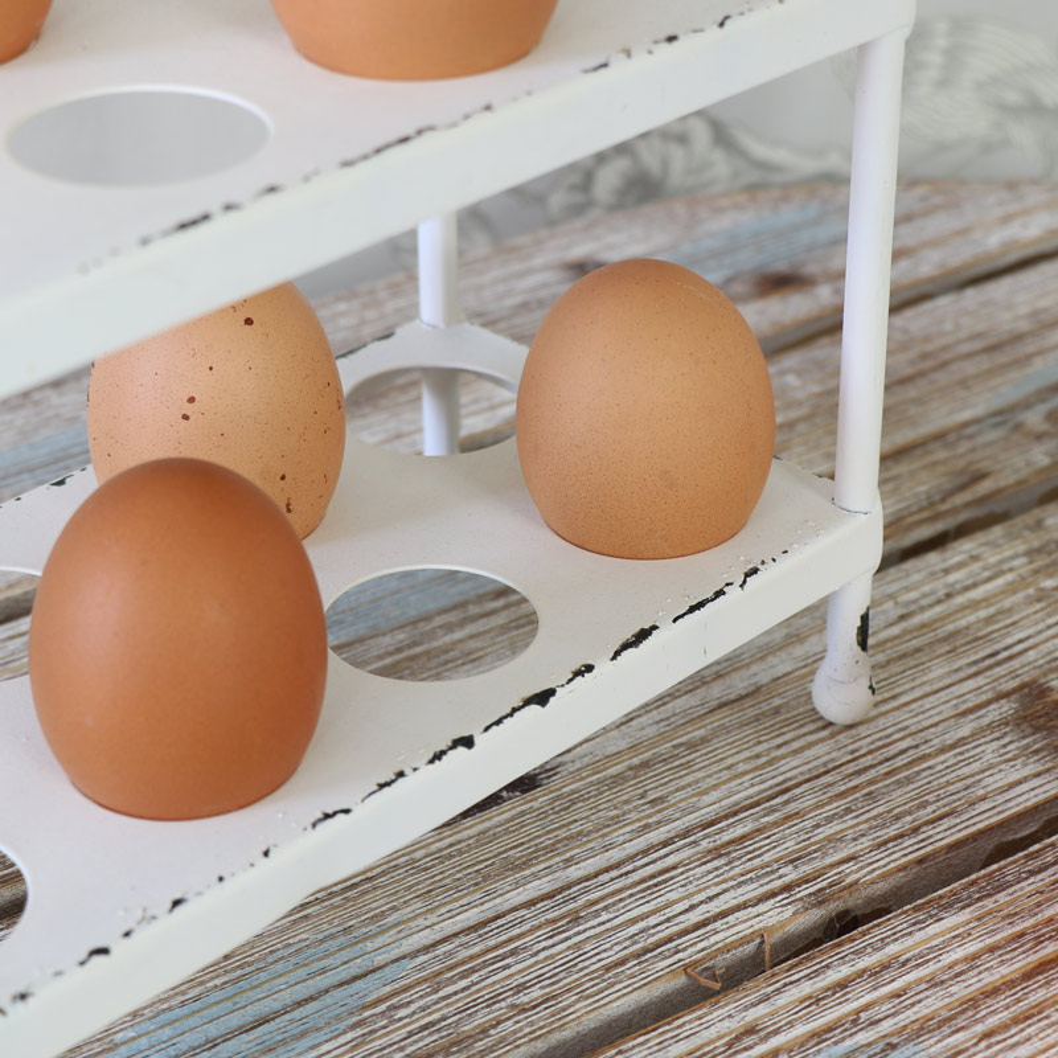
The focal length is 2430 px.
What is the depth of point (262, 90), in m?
0.337
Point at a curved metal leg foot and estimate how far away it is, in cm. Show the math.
Position in the image: (845, 657)
Opposite edges: (840, 722), (853, 581)
Apparent span = √((853 - 840)² + (722 - 581)²) = 142 px
Physical span ≈ 2.6 cm
Depth = focal length × physical span / apparent span = 2430 × 2.6 / 142 = 44.5 cm
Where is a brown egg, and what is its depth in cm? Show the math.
Position in the image: (177, 644)
Opposite edges: (177, 459), (177, 816)
Apparent span = 816 - 459 = 357 px
Physical span ≈ 5.1 cm
Depth = focal length × physical span / apparent span = 2430 × 5.1 / 357 = 34.7 cm
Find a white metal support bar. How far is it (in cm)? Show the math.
Position in the image: (865, 363)
Opposite edges: (844, 722), (886, 35)
Apparent span = √((886 - 844)² + (722 - 35)²) = 688 px
Physical span ≈ 11.5 cm
Depth = focal length × physical span / apparent span = 2430 × 11.5 / 688 = 40.6 cm
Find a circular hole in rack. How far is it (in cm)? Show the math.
Position in the image: (140, 138)
Opposite edges: (8, 146), (270, 127)
Apparent span = √((270 - 8)² + (146 - 127)²) = 263 px
Physical span ≈ 3.9 cm
Depth = focal length × physical span / apparent span = 2430 × 3.9 / 263 = 36.0 cm
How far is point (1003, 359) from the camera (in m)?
0.571
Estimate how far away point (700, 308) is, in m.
0.391
